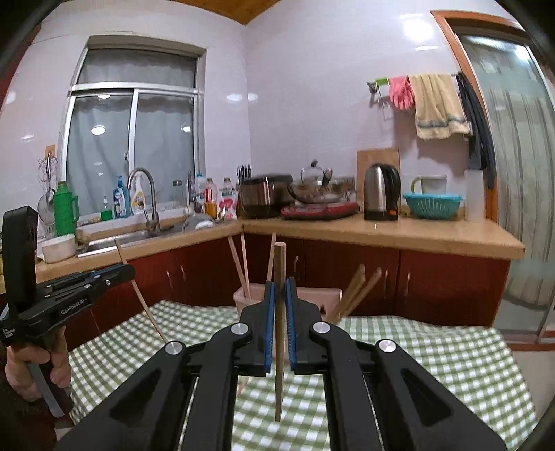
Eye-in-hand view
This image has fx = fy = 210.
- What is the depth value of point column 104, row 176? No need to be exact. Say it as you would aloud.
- one hundred two centimetres
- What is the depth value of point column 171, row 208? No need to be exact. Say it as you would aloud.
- one hundred thirty-five centimetres
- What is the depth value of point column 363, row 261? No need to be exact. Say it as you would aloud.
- sixty-three centimetres
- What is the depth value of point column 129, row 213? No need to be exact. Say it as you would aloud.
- one hundred seven centimetres
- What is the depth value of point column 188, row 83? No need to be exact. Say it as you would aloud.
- one hundred thirty-eight centimetres
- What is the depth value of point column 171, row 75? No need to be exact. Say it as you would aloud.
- one hundred twenty-six centimetres
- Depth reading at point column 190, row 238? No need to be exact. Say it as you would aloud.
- eighty-one centimetres
